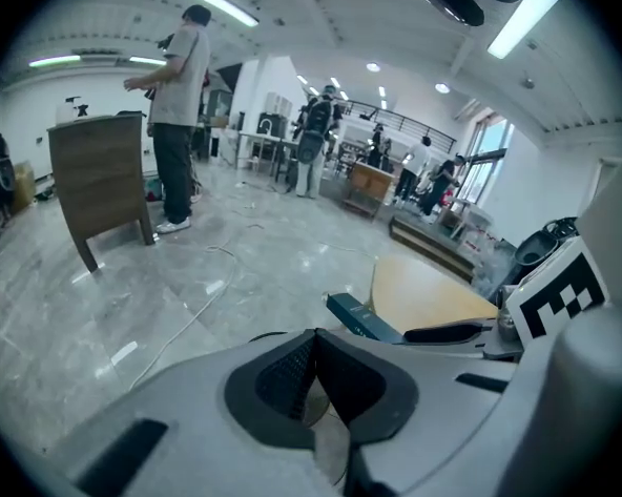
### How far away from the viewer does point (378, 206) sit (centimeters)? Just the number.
242

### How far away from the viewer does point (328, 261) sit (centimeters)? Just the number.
117

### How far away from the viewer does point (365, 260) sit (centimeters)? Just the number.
134

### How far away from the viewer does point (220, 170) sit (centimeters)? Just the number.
243

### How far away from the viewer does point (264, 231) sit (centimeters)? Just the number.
124

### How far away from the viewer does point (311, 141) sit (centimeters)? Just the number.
174

